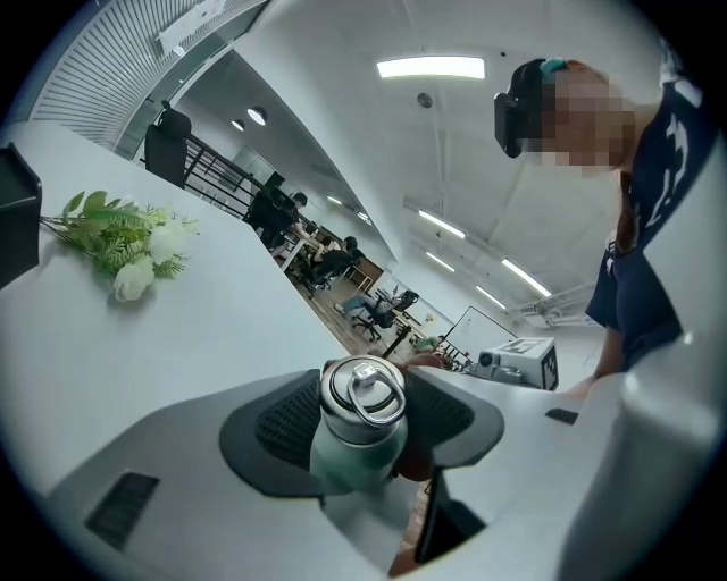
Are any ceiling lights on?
Yes, several ceiling lights are on.

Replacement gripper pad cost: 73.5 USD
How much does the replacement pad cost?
The replacement pad costs 73.5 USD.

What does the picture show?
A fisheye view from a gripper holding a metal-capped bottle near a white table with flowers, with a person in a dark shirt close by and people sitting in an office behind.

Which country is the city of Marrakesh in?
Marrakesh is in Morocco.

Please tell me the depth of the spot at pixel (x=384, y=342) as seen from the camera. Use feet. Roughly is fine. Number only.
11

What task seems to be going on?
Gripping a bottle with a gripper.

